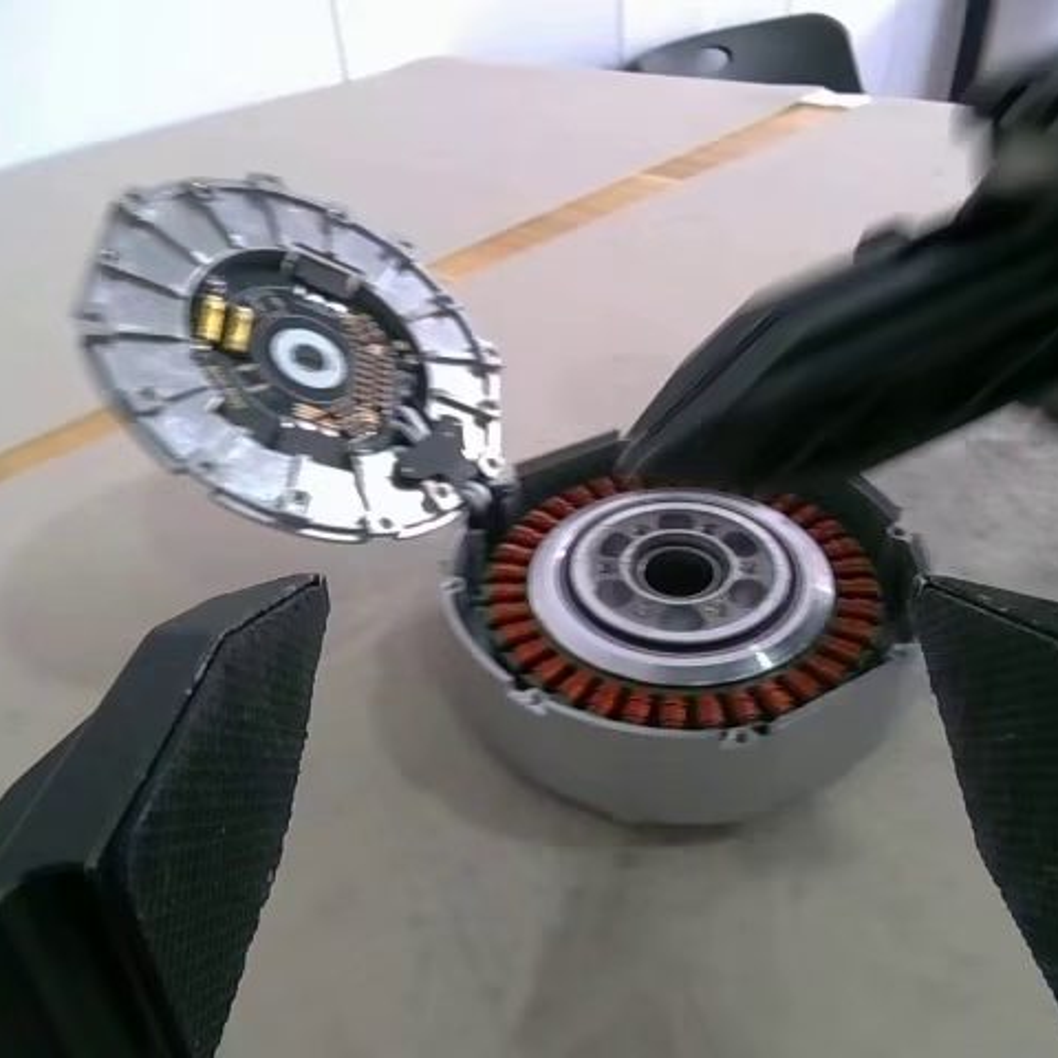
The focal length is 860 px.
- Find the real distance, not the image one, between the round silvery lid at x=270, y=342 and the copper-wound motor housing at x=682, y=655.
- 0.108 m
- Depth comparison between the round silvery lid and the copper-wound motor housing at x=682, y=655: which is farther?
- The round silvery lid
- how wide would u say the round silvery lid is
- 0.089 m
